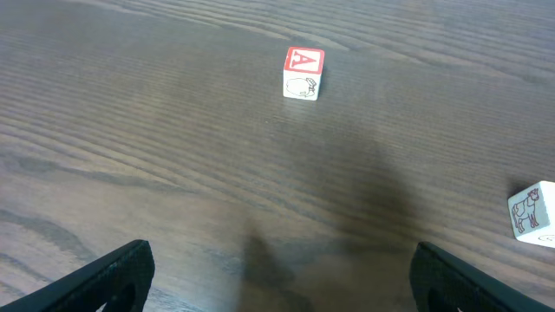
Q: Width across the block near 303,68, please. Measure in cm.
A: 3.0 cm
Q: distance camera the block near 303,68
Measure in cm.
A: 22.4 cm
